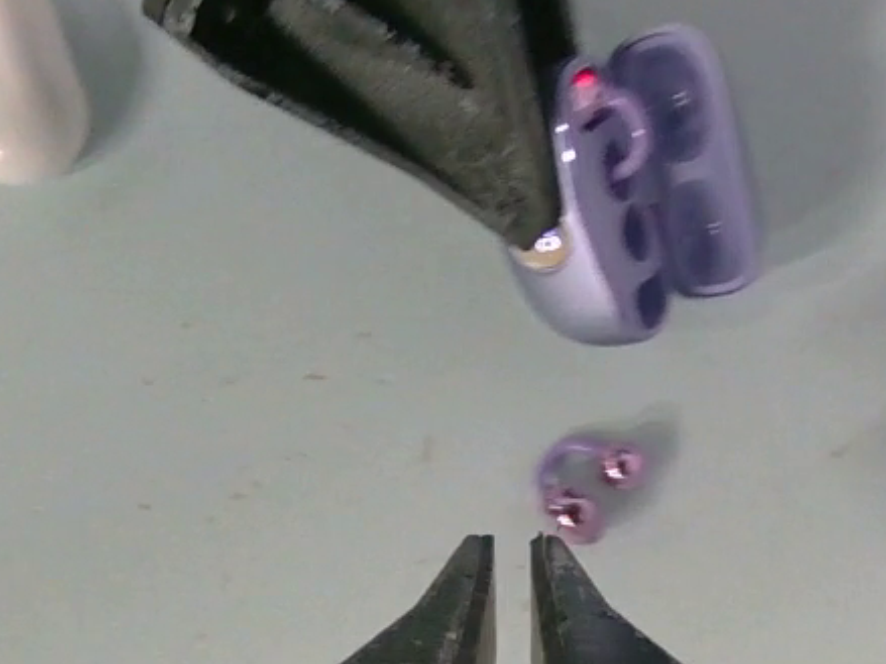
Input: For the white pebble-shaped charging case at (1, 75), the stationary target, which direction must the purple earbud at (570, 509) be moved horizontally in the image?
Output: left
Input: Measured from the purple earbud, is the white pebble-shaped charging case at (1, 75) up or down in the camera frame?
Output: up
